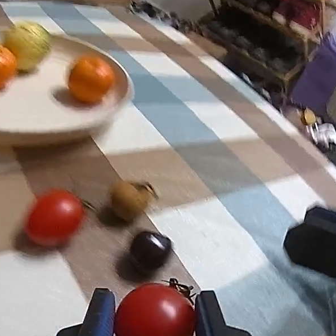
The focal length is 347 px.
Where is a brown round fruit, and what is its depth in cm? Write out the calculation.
Position in the image: (131, 199)
Opposite edges: (113, 215), (146, 182)
Size in pixels = √((146 − 113)² + (215 − 182)²) = 47 px
Real size ≈ 3.2 cm
Depth = focal length × real size / size in pixels = 347 × 3.2 / 47 = 23.6 cm
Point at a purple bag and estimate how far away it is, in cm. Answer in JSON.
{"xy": [332, 74], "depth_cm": 138.2}
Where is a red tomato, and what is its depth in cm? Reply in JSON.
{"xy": [155, 331], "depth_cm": 10.7}
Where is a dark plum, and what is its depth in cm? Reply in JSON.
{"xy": [147, 252], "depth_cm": 21.2}
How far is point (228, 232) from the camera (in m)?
0.278
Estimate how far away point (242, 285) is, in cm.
24.3
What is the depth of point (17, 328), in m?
0.168
